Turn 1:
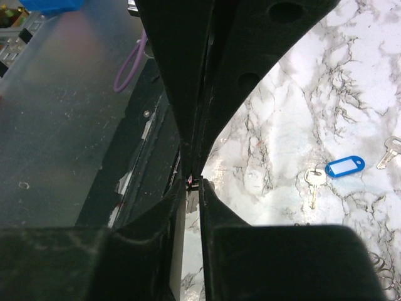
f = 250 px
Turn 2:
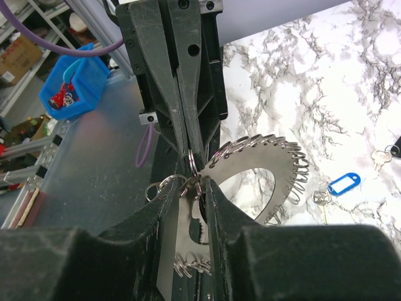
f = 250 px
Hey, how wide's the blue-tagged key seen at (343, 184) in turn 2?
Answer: 0.024 metres.
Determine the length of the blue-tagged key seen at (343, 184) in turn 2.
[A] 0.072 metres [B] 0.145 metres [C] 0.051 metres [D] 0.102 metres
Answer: [C]
